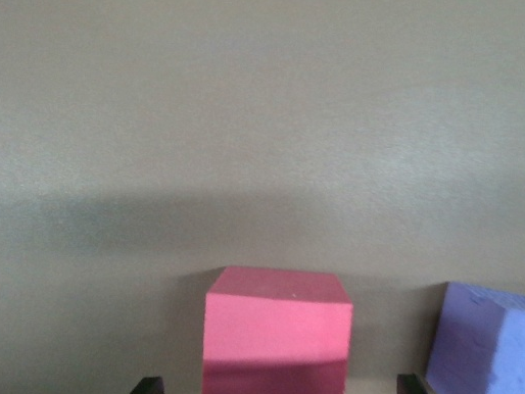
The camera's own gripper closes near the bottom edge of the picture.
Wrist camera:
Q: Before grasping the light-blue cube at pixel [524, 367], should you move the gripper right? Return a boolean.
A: true
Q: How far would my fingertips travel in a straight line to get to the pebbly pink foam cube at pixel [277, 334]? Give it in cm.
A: 2.1
